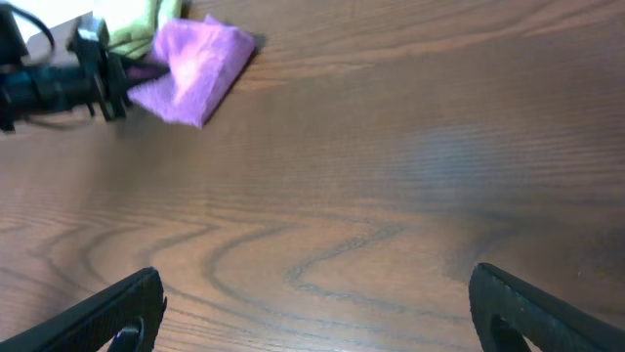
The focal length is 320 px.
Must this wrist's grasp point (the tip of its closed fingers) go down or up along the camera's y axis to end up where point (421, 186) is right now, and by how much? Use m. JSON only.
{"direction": "up", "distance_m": 0.025}

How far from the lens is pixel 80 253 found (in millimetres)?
410

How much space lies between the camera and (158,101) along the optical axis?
0.42 meters

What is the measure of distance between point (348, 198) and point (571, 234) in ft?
0.54

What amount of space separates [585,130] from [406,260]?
0.549 ft

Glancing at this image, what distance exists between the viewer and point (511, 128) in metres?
0.26

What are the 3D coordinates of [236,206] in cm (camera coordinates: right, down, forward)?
(-7.8, 3.4, 33.9)

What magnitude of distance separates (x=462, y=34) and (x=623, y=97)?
140 mm

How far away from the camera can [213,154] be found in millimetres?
385

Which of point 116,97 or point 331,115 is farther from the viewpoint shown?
point 116,97

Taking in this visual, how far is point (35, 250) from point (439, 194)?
1.791 feet

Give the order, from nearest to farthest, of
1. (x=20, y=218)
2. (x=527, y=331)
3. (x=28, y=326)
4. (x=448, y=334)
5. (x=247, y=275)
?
(x=527, y=331) < (x=448, y=334) < (x=247, y=275) < (x=28, y=326) < (x=20, y=218)

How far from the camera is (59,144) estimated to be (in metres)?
0.55

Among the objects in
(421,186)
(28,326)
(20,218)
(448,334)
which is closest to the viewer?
(448,334)

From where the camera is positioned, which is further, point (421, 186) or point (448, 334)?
point (421, 186)

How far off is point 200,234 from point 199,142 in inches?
4.87

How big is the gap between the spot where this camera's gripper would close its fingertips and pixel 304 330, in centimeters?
19.0

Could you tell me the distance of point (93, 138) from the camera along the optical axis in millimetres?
511

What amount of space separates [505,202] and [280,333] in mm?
209

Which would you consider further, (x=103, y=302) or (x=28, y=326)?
(x=28, y=326)

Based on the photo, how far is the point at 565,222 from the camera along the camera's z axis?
0.22 meters

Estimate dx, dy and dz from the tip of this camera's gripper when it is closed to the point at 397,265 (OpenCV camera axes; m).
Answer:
(0.071, 0.038, 0.157)

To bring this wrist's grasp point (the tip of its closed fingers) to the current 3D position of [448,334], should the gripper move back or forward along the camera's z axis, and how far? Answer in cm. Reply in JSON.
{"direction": "forward", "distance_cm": 12.6}

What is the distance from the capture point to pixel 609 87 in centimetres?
24.3

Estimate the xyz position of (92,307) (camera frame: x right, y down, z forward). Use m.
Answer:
(-0.048, 0.029, 0.069)

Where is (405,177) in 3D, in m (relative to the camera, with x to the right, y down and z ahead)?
(0.085, 0.003, 0.279)

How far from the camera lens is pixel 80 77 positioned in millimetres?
381
